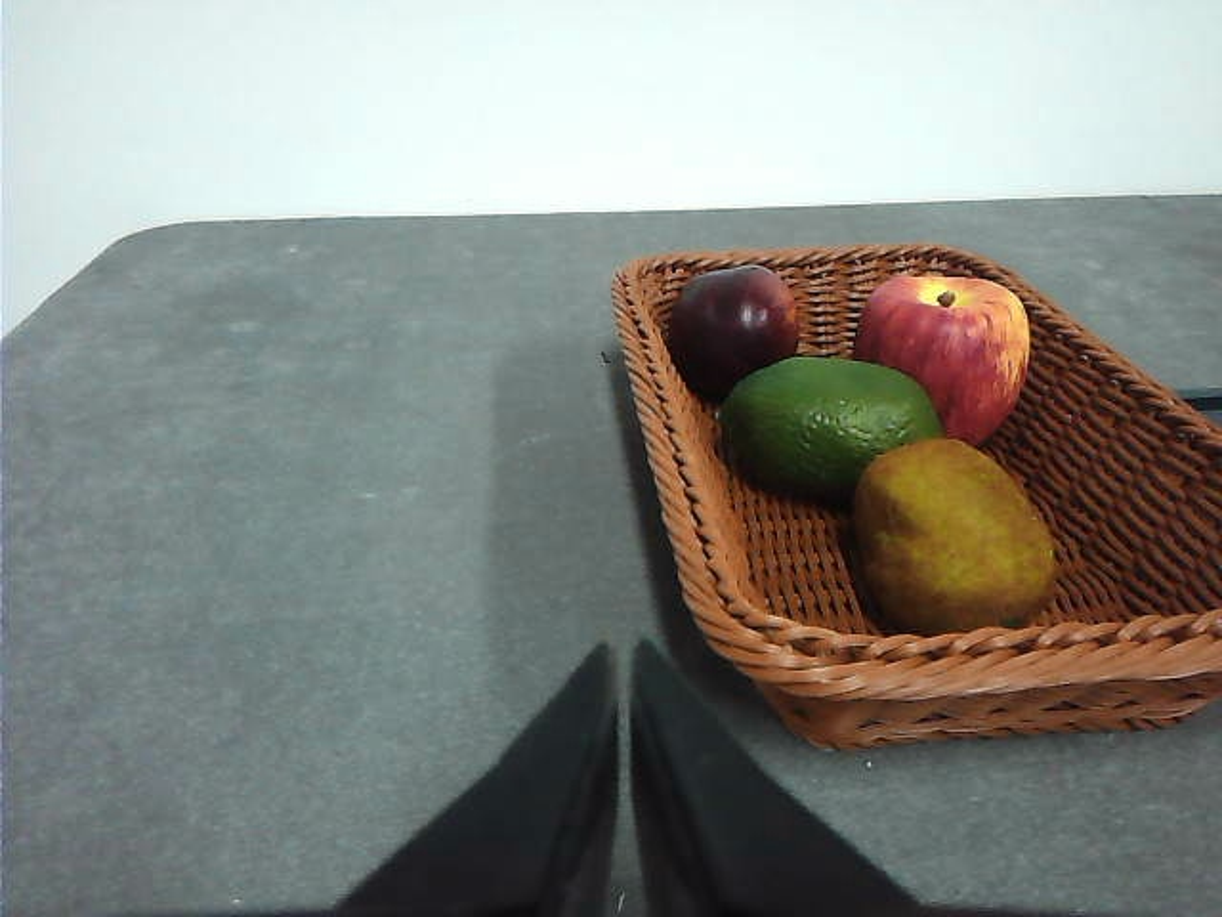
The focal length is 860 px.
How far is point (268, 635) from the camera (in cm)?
29.5
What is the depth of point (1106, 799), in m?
0.24
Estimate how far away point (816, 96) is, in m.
0.69
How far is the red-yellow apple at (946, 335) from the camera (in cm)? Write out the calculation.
True size ≈ 7.2 cm
Opposite edges: (884, 281), (1018, 397)
Size in pixels = √((1018 - 884)² + (397 - 281)²) = 177 px
Depth = focal length · true size / size in pixels = 860 · 7.2 / 177 = 35.0 cm
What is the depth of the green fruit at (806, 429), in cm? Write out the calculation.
True size ≈ 6.8 cm
Opposite edges: (745, 472), (894, 368)
Size in pixels = √((894 - 745)² + (472 - 368)²) = 182 px
Depth = focal length · true size / size in pixels = 860 · 6.8 / 182 = 32.1 cm
